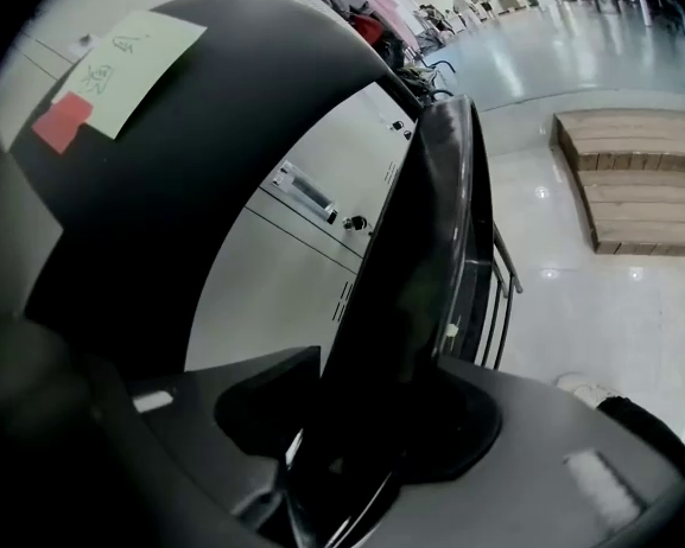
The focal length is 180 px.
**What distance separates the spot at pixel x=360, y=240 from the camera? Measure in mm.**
about 291 mm

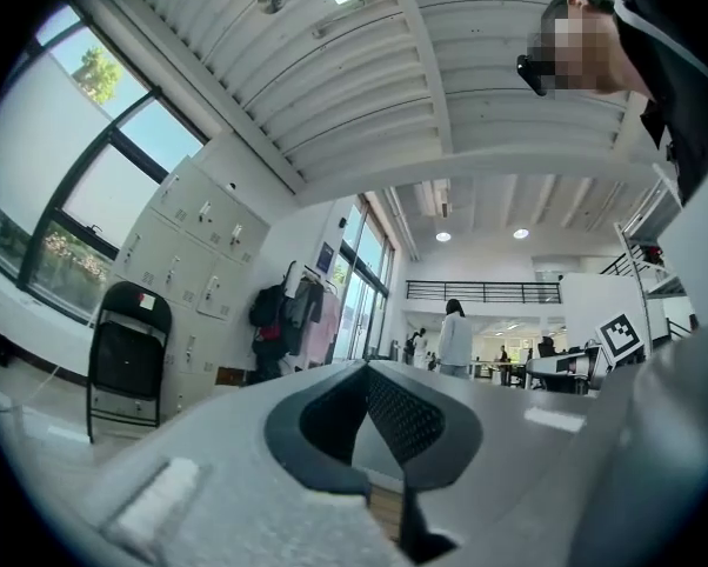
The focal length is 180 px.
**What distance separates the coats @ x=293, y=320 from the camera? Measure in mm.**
about 1959 mm

